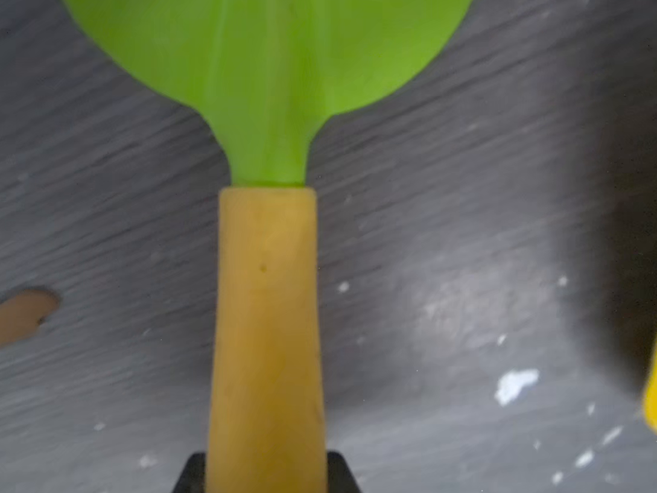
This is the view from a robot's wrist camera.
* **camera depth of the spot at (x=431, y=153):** 9.1 centimeters.
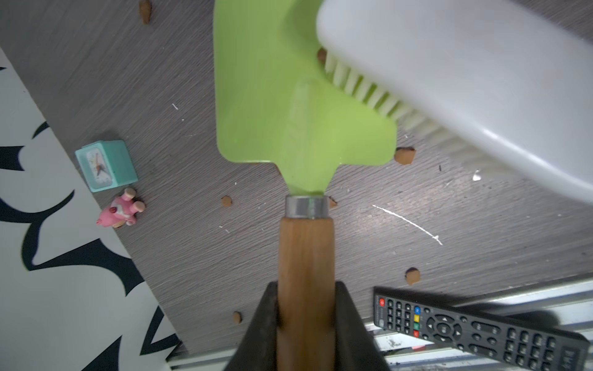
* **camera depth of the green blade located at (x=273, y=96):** 7.4 centimeters.
